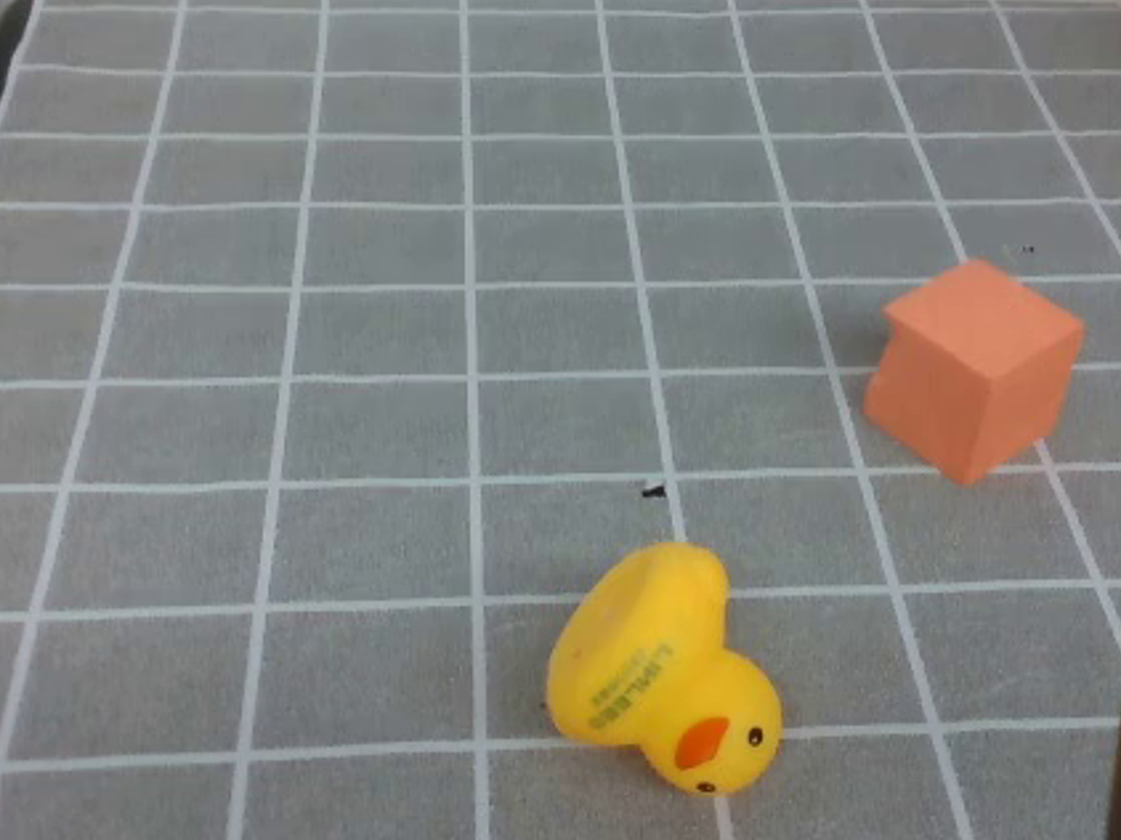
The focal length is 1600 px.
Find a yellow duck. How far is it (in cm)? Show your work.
Pixel: (644, 676)
Endpoints: (575, 615), (778, 707)
Apparent size = sqrt((778 - 575)^2 + (707 - 615)^2) = 223 px
Real size: about 4.8 cm
Depth = focal length * real size / apparent size = 1600 * 4.8 / 223 = 34.4 cm
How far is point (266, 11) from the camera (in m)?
0.61
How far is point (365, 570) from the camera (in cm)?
38.9
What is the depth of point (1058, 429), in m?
0.44
